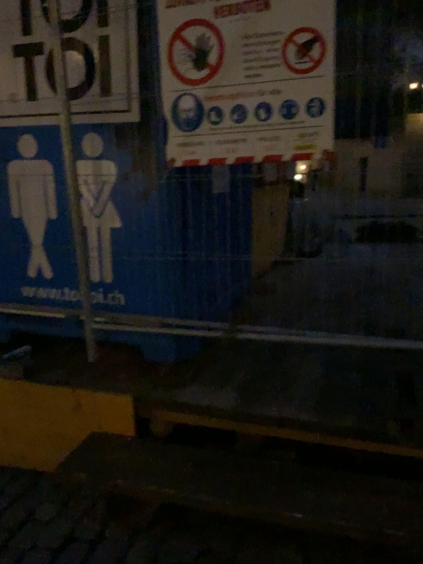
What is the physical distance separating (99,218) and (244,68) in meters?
0.85

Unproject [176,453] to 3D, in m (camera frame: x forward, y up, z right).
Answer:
(1.85, -0.70, -0.13)

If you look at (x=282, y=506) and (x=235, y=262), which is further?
(x=235, y=262)

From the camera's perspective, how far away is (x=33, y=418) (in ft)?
7.07

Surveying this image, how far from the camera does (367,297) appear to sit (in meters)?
3.23

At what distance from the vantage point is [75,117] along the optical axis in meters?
1.94

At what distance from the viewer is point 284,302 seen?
10.2 feet

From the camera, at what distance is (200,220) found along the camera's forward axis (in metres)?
2.15

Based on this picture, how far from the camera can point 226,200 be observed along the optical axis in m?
2.67

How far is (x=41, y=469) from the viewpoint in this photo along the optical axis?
2209 mm

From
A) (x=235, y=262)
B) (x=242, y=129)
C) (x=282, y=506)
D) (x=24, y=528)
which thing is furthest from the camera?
(x=235, y=262)

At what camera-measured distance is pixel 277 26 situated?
1529 mm

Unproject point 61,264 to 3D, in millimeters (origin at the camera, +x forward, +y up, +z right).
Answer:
(2111, 51, -667)

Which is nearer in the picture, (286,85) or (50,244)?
(286,85)

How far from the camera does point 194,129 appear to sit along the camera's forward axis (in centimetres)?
170

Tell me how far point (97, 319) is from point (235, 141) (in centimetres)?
97

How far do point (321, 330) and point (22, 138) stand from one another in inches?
74.6

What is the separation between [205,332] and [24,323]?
92cm

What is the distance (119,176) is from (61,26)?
0.62m

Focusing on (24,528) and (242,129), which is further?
(24,528)

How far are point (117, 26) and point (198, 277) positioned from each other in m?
1.08

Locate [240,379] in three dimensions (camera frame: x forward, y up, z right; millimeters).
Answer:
(2088, -457, 131)

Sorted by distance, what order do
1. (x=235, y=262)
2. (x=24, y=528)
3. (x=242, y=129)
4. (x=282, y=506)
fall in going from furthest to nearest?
(x=235, y=262) → (x=24, y=528) → (x=242, y=129) → (x=282, y=506)
